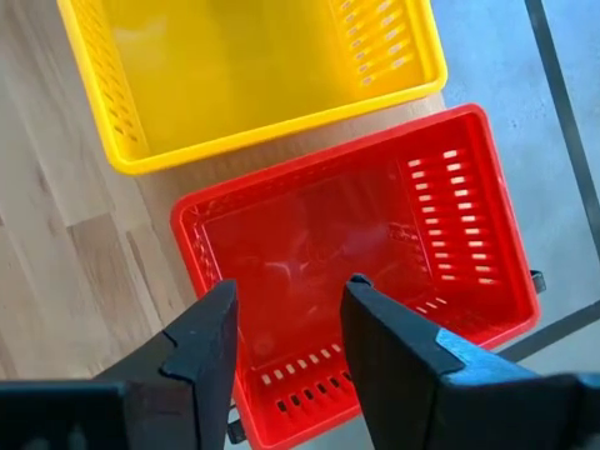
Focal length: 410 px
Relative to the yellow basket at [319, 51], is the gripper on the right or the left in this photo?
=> Left.
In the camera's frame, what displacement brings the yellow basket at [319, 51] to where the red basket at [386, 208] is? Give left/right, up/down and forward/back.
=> 44 millimetres to the right, then 92 millimetres down, then 13 millimetres forward.
